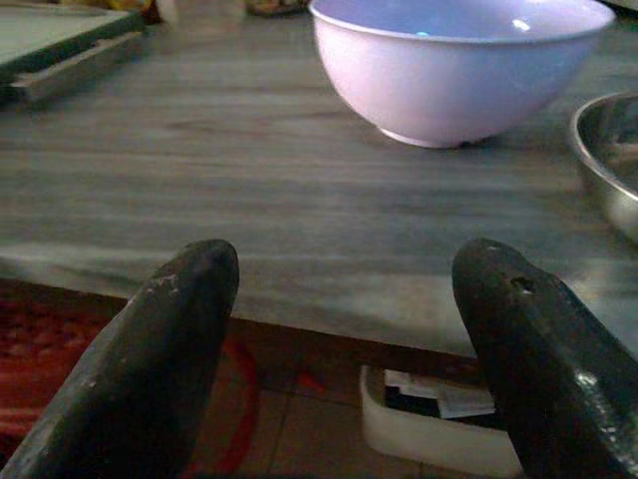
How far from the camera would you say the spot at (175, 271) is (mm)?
Approx. 78 mm
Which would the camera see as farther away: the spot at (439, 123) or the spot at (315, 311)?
The spot at (439, 123)
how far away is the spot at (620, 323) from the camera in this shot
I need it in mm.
Approx. 130 mm
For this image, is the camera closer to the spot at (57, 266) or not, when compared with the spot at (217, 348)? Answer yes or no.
No
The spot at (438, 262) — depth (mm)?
Approx. 150 mm
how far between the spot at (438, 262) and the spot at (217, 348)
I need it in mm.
Approx. 93 mm
